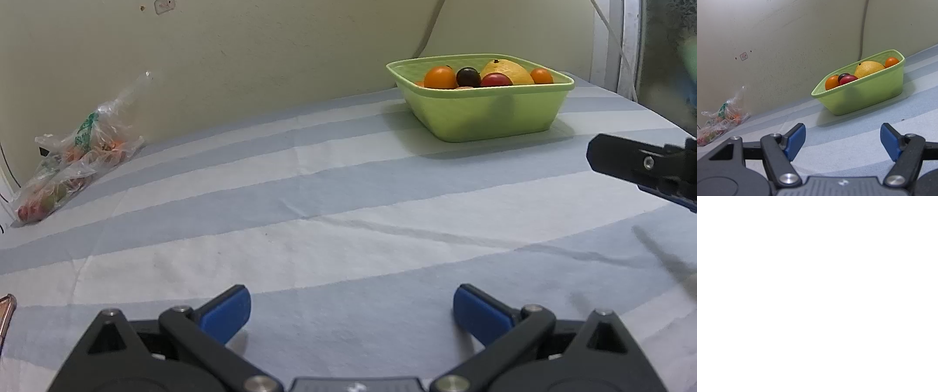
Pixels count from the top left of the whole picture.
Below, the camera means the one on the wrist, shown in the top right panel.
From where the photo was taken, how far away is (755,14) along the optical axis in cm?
52.9

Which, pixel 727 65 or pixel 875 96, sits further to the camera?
pixel 727 65

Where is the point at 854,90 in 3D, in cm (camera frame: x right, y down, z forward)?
(5.7, -1.2, 27.6)

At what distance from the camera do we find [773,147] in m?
0.082

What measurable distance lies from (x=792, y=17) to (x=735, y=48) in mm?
251

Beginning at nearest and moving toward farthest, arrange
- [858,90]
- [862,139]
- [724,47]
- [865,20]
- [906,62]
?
[862,139]
[858,90]
[906,62]
[865,20]
[724,47]

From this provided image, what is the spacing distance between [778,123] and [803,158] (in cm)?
21.8

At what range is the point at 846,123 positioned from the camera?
0.275 meters

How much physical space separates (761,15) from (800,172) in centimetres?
50.0

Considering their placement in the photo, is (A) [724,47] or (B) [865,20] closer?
(B) [865,20]

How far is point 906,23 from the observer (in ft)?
1.415

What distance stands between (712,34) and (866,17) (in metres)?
0.580

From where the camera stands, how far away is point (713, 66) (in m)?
0.656

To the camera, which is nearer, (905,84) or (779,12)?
(905,84)

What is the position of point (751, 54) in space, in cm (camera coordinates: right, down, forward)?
(-23.3, -14.7, 58.9)

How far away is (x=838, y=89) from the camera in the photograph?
0.281 m

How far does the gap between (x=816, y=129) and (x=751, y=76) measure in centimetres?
41.4

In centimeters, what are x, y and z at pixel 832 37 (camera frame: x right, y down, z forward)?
(4.3, -17.3, 50.3)

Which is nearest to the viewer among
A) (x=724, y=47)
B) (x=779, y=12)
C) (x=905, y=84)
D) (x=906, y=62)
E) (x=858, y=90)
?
(x=858, y=90)

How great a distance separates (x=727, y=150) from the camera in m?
0.083

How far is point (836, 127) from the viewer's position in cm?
28.1

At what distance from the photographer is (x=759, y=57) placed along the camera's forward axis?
0.585 metres

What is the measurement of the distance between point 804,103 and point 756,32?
292mm
